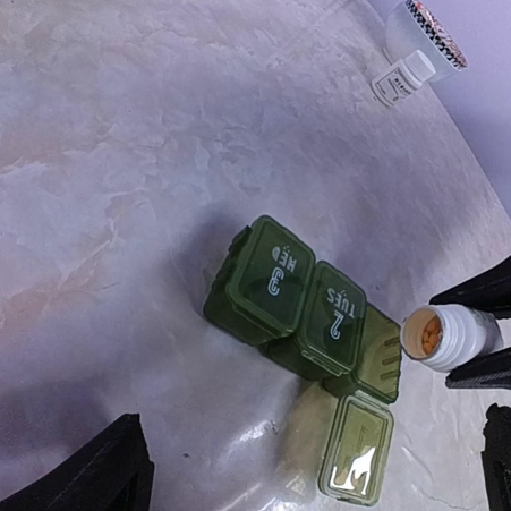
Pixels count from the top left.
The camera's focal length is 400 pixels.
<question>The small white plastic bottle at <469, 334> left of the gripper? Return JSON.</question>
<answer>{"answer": false}</answer>
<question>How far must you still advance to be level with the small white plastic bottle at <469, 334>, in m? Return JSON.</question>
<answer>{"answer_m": 0.053}</answer>
